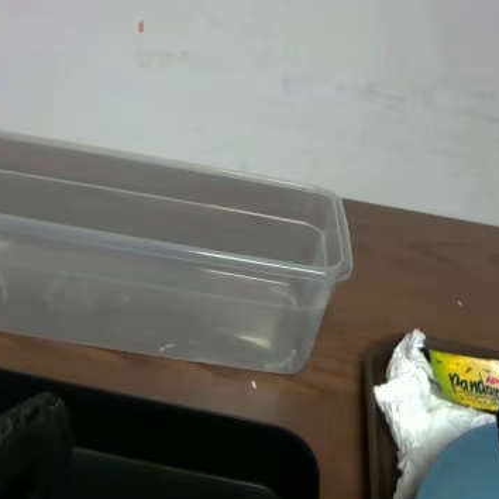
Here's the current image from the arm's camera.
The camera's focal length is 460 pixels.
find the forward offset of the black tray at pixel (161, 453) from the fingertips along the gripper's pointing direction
10.8 cm.
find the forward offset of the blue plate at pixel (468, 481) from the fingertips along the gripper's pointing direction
10.7 cm.
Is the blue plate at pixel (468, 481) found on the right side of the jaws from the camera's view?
Yes.
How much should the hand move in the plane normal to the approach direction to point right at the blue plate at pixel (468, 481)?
10.7 cm to the right; 16.0 cm down.
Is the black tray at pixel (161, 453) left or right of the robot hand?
Left.
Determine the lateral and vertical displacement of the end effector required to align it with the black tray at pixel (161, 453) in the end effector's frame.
6.7 cm to the left; 13.8 cm down.
